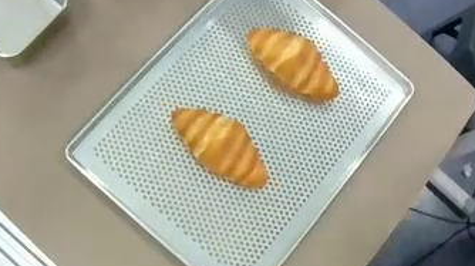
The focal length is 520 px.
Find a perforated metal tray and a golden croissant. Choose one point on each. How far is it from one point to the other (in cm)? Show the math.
Perforated metal tray: at (231, 232), depth ≈ 65.8 cm
Golden croissant: at (215, 137), depth ≈ 63.0 cm
Difference across the image ≈ 12.2 cm
Depth difference = 65.8 - 63.0 = 2.8 cm
Straight-line distance = √(difference across the image² + depth difference²) = √(12.2² + 2.8²) = 12.5 cm
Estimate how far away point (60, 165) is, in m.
0.647
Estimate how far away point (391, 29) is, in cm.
74.8
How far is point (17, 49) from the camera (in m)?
0.664
